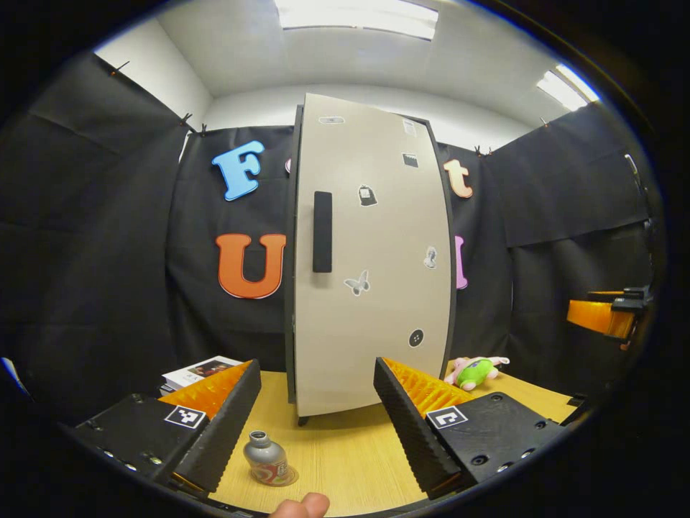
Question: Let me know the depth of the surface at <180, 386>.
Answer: Approx. 36.2 centimeters

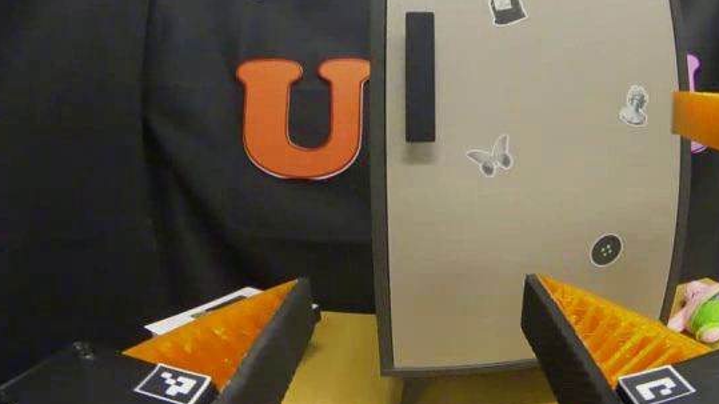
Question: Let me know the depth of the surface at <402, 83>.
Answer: Approx. 41.6 centimeters

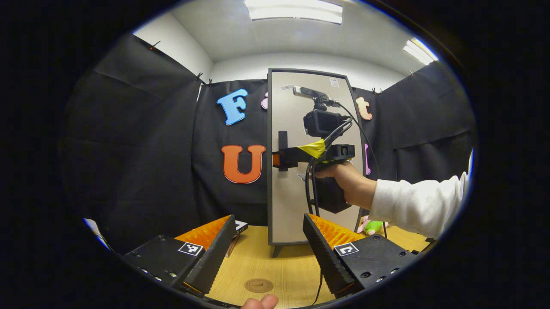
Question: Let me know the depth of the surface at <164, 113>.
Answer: Approx. 65.9 centimeters

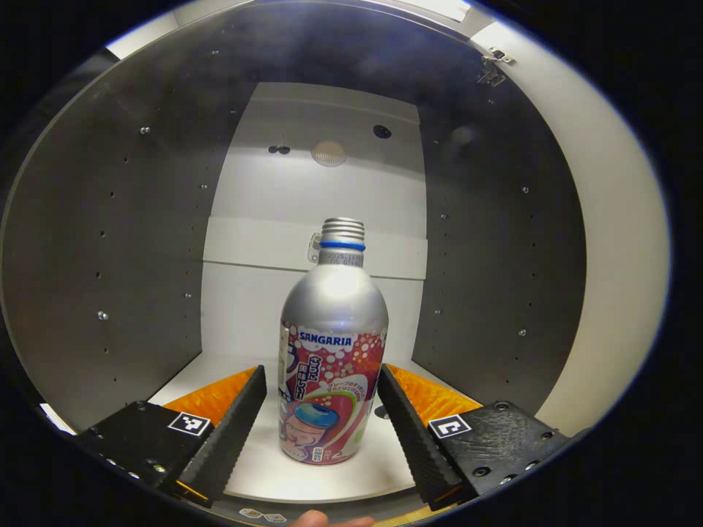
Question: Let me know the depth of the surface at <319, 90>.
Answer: Approx. 32.9 centimeters

